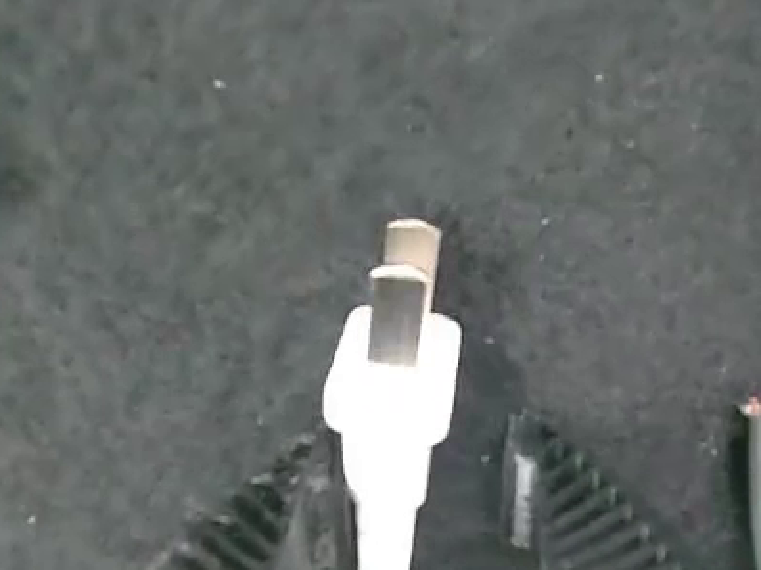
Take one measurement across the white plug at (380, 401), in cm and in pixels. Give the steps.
Real span ≈ 1.6 cm
Endpoints: (324, 386), (450, 421)
Span in the image = √((450 - 324)² + (421 - 386)²) = 131 px
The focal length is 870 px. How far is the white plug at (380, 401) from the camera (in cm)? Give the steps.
Distance = focal length × real span / span in the image = 870 × 1.6 / 131 = 10.6 cm
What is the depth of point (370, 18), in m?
0.102
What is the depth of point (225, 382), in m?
0.118
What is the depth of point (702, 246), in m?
0.116
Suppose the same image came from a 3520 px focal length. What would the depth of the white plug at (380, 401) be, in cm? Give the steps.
Distance = focal length × real span / span in the image = 3520 × 1.6 / 131 = 43.0 cm
